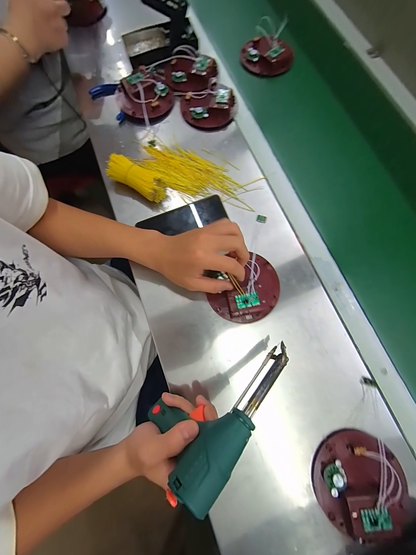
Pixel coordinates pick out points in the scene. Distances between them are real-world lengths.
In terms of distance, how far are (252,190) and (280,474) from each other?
45.1 cm

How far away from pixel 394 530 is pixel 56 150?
105.9 cm

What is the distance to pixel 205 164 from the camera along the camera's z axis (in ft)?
1.325

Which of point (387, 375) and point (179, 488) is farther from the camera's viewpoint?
point (387, 375)

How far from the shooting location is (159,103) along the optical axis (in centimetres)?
43.5

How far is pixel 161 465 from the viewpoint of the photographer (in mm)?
216

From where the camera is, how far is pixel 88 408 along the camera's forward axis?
0.824ft

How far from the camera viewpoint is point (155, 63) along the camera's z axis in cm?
46.7

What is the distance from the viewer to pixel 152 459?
0.692ft

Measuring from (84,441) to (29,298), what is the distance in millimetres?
263

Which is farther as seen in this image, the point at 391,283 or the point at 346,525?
the point at 391,283

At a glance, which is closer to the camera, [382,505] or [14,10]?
[382,505]

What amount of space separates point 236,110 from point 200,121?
8.6 centimetres

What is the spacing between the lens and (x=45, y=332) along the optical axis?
0.210 m

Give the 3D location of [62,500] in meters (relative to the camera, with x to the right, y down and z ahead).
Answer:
(-0.177, 0.272, 0.248)

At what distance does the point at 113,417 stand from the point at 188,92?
2.147 feet

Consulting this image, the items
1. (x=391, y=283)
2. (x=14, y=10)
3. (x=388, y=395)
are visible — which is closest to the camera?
(x=388, y=395)

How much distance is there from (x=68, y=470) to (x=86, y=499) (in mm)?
41

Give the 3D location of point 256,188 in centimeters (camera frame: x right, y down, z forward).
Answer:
(9.4, -17.0, 39.2)

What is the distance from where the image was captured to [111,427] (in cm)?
35.5

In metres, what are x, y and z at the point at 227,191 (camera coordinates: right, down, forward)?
(0.038, -0.166, 0.394)

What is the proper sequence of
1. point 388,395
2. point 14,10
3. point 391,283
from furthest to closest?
point 391,283 > point 14,10 > point 388,395

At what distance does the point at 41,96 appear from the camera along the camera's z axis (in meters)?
0.531
